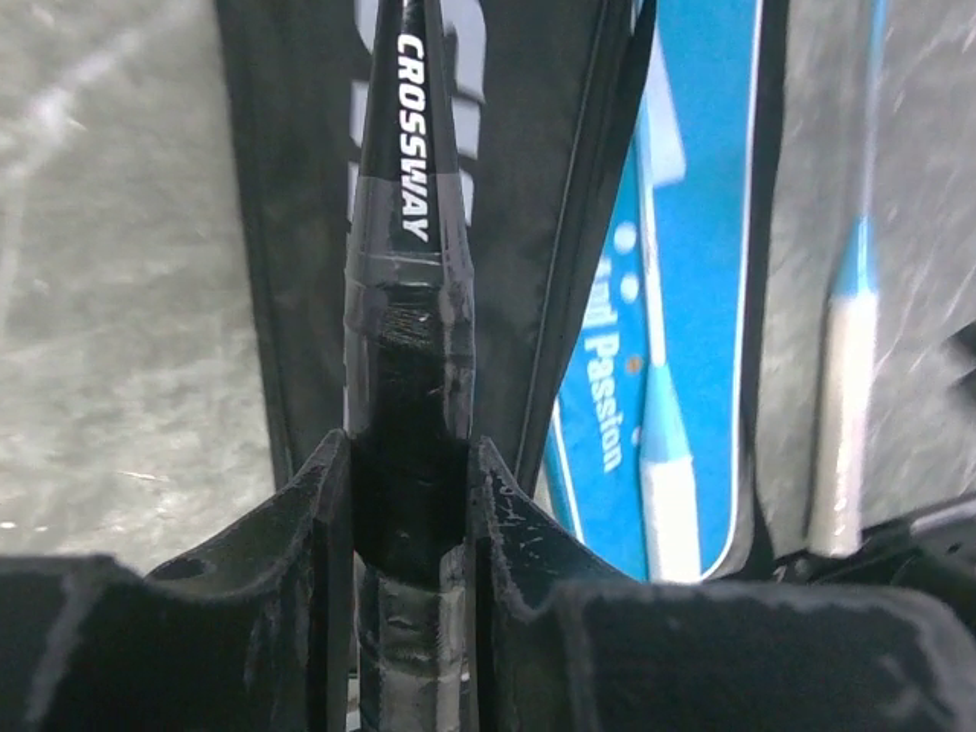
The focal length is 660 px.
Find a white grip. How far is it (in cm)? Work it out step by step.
Pixel: (853, 313)
Edge pixels: (832, 556), (854, 299)
Span in the image = √((854 − 832)² + (556 − 299)²) = 258 px
Physical span ≈ 15.8 cm
Depth = focal length × physical span ÷ span in the image = 660 × 15.8 ÷ 258 = 40.4 cm
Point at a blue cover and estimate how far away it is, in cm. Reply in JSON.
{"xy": [709, 34], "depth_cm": 31.4}
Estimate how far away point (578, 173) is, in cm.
27.5
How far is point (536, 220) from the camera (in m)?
0.270
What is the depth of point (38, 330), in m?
0.233
